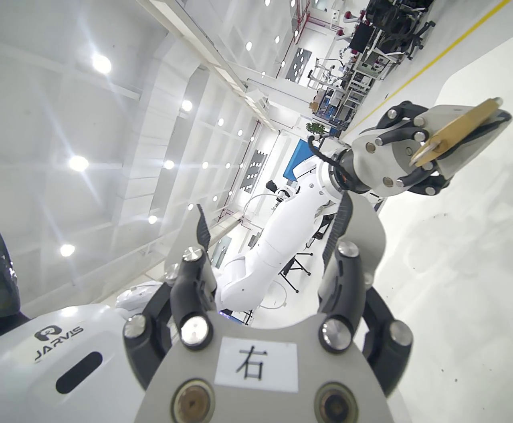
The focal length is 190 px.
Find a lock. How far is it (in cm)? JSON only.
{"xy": [461, 127], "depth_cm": 15.3}
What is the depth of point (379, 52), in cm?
448.2
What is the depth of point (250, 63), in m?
5.937
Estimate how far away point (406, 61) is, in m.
3.774
